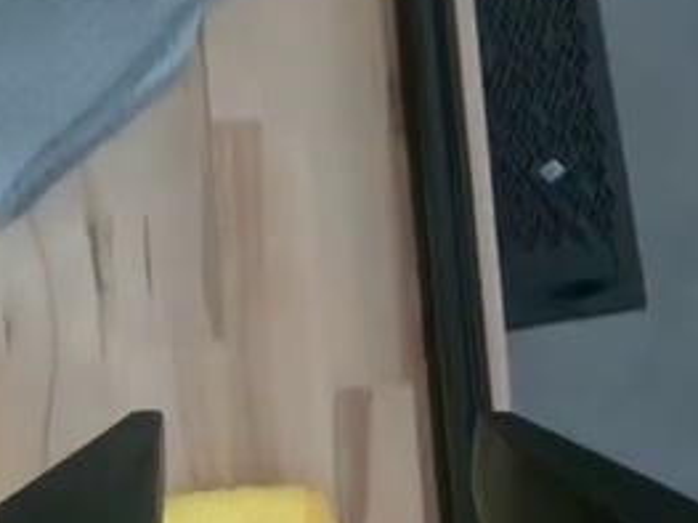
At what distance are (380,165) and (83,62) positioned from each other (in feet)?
0.452

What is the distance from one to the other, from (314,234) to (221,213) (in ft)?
0.142

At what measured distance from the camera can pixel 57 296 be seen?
31.7 centimetres

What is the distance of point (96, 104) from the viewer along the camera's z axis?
0.333m

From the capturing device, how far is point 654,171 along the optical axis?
168.7 cm

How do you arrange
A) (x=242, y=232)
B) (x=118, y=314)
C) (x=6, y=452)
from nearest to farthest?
1. (x=6, y=452)
2. (x=118, y=314)
3. (x=242, y=232)

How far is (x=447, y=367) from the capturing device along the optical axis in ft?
1.265

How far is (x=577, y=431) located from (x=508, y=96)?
908 millimetres

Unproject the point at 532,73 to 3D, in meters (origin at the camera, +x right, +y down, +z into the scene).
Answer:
(0.156, -0.164, 0.784)

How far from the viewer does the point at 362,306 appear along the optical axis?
38.1 centimetres

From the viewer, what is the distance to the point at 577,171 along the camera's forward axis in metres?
0.796

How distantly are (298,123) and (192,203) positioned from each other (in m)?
0.062

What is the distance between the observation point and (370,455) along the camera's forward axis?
374mm

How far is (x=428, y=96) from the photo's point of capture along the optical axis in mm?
388

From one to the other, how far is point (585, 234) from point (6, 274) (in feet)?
1.926

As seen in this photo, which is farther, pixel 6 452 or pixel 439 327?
pixel 439 327

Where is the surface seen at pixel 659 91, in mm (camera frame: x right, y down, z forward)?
(576, -318, 1721)

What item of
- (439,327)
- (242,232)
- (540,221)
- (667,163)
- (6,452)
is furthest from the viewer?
(667,163)

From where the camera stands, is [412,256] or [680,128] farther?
[680,128]

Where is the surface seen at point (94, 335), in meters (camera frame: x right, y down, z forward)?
(-0.098, 0.029, 0.322)

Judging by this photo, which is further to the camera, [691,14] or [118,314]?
[691,14]

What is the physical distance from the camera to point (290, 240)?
1.208 feet

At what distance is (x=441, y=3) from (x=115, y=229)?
7.06 inches
